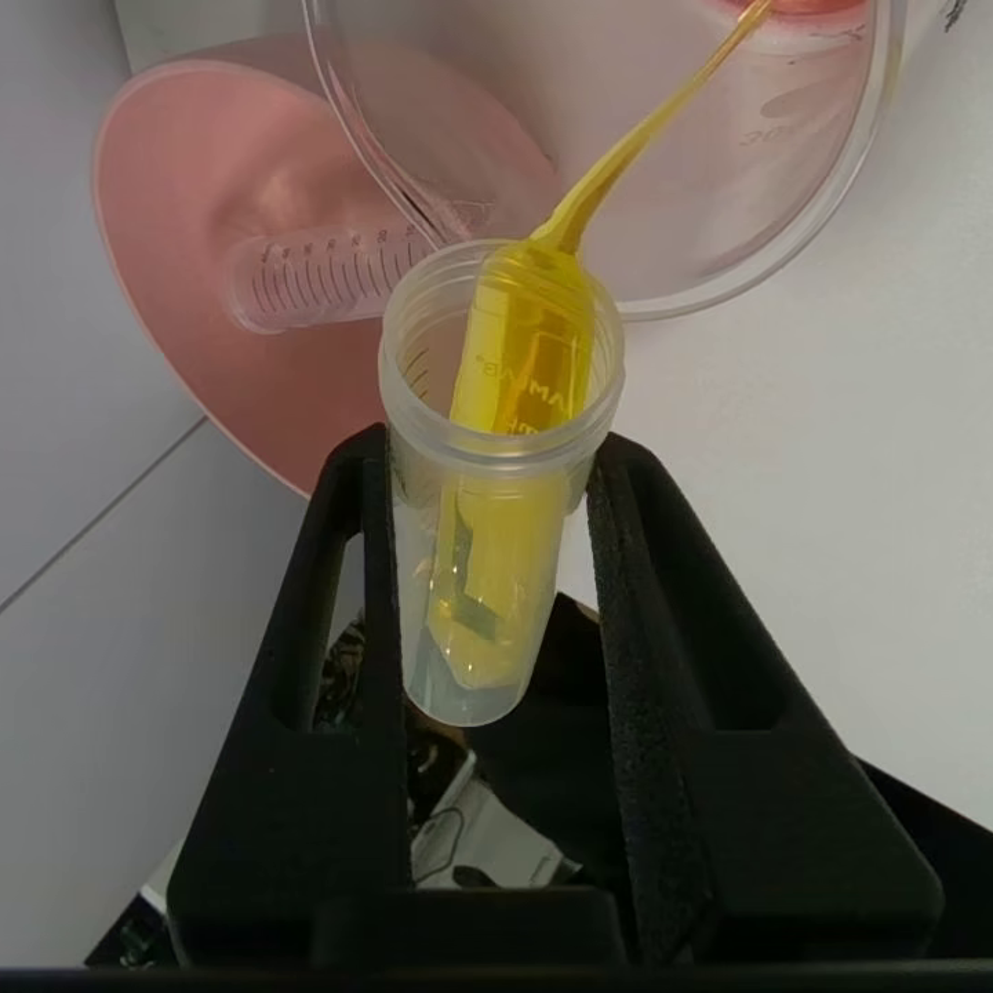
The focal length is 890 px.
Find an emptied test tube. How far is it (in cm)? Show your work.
Position in the image: (309, 277)
Endpoints: (321, 228), (335, 321)
Span in pixels = √((335 - 321)² + (321 - 228)²) = 94 px
Real span ≈ 2.8 cm
Depth = focal length · real span / span in pixels = 890 · 2.8 / 94 = 26.5 cm
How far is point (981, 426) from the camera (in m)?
0.228
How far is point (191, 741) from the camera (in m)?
0.637
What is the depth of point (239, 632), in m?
0.628
